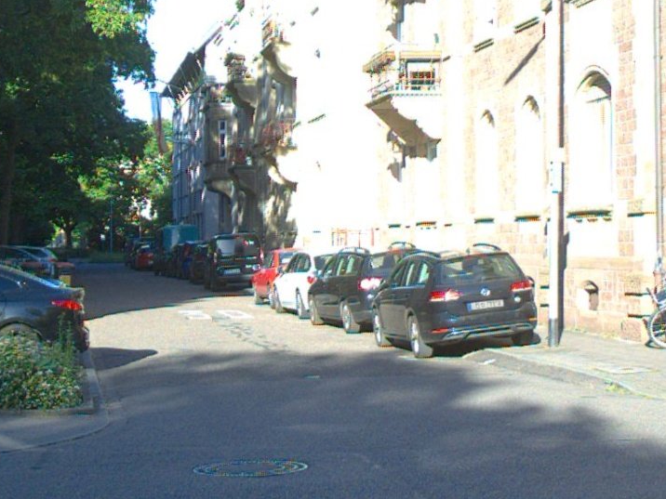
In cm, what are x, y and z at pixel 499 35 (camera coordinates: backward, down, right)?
(-2968, -404, 330)

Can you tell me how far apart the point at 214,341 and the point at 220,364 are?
478cm

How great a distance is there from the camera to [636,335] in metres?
21.8

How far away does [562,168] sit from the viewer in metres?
25.4

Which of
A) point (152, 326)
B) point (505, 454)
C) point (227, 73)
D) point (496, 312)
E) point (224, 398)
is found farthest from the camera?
point (227, 73)

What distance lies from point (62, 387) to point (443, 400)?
3.76 metres

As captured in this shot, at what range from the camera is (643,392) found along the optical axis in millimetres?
15299

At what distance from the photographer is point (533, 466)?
9651 millimetres

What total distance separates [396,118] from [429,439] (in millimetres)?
24693

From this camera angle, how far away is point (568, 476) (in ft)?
29.9

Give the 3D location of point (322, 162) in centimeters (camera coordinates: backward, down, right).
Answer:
(-4995, -279, -35)

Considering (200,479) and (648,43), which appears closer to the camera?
(200,479)

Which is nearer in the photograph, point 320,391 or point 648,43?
point 320,391

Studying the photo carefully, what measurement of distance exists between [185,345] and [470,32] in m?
10.8

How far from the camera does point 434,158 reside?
1391 inches

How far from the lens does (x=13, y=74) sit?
52524 mm

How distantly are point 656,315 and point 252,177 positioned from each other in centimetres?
4479

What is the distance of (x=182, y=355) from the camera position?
22.5m

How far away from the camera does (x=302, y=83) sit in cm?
5202

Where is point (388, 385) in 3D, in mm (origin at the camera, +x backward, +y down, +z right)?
(-16418, 1416, 605)

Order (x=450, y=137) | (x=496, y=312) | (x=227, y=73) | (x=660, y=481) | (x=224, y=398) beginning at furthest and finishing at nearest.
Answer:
(x=227, y=73) > (x=450, y=137) > (x=496, y=312) > (x=224, y=398) > (x=660, y=481)

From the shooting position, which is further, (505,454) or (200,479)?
(505,454)

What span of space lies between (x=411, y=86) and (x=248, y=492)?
25075 millimetres
